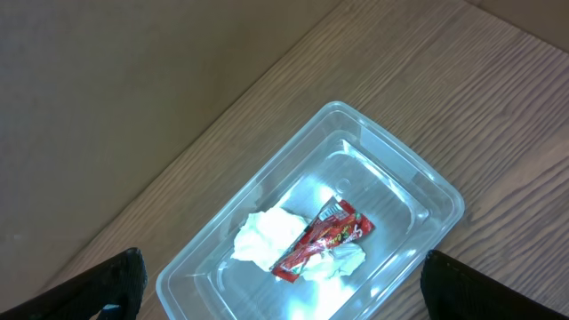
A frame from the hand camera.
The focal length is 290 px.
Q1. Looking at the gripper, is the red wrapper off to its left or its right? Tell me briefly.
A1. Should be right.

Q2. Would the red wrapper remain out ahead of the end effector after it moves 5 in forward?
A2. Yes.

